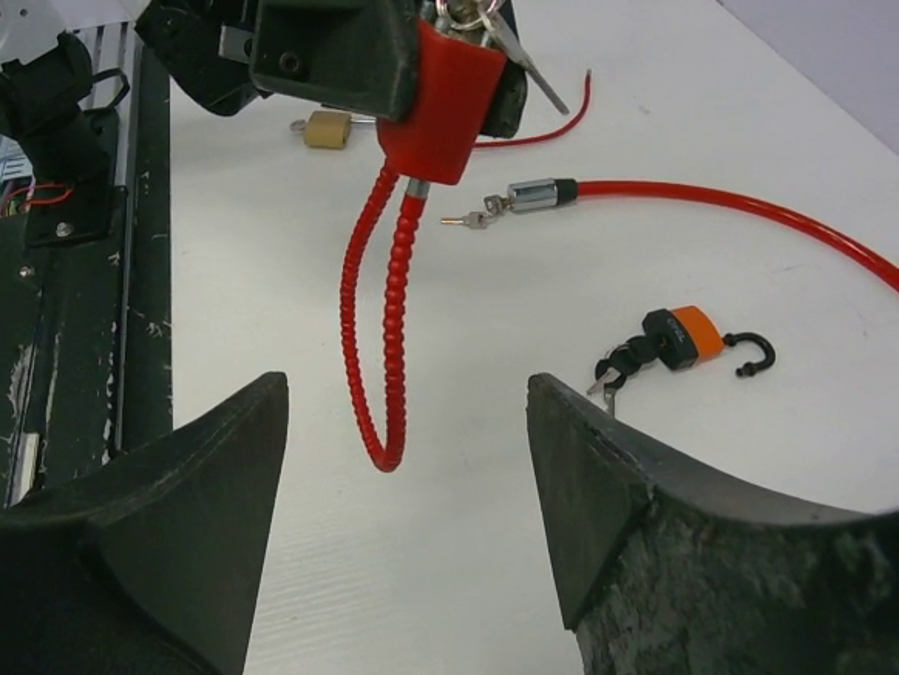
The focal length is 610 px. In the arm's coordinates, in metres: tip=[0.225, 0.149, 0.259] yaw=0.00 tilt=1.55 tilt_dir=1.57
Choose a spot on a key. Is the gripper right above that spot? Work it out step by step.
Key: at (495, 23)
Where the gripper would land: (416, 619)
Offset right in the image ≈ 0.019 m
Offset up in the image ≈ 0.045 m
Image right, in the arm's axes = (cos(yaw), sin(yaw)) = (cos(0.00), sin(0.00)) = (1.000, 0.000)
Image up, in the arm's axes = (-sin(yaw), cos(yaw)) = (0.000, 1.000)
Move = offset right * image right + offset up * image up = 0.019 * (1.000, 0.000) + 0.045 * (0.000, 1.000) = (0.019, 0.045) m
Goal = tip + move = (0.225, 0.149) + (0.019, 0.045) = (0.244, 0.194) m
Length of the move = sqrt(0.019^2 + 0.045^2) = 0.049 m
Lined up (within 0.02 m)? 0.049 >= 0.02, so no
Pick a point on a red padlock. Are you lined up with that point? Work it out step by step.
Red padlock: at (427, 147)
Where the gripper would land: (416, 619)
Offset right in the image ≈ 0.005 m
Offset up in the image ≈ 0.030 m
Image right, in the arm's axes = (cos(yaw), sin(yaw)) = (cos(0.00), sin(0.00)) = (1.000, 0.000)
Image up, in the arm's axes = (-sin(yaw), cos(yaw)) = (0.000, 1.000)
Move = offset right * image right + offset up * image up = 0.005 * (1.000, 0.000) + 0.030 * (0.000, 1.000) = (0.005, 0.030) m
Goal = tip + move = (0.225, 0.149) + (0.005, 0.030) = (0.230, 0.179) m
Length of the move = sqrt(0.005^2 + 0.030^2) = 0.030 m
Lined up (within 0.02 m)? 0.030 >= 0.02, so no
